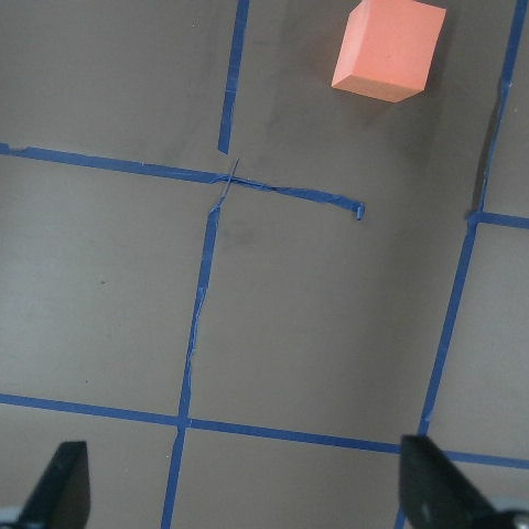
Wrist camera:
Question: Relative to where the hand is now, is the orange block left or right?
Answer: Right.

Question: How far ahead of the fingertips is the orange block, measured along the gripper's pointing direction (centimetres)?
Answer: 24.9 cm.

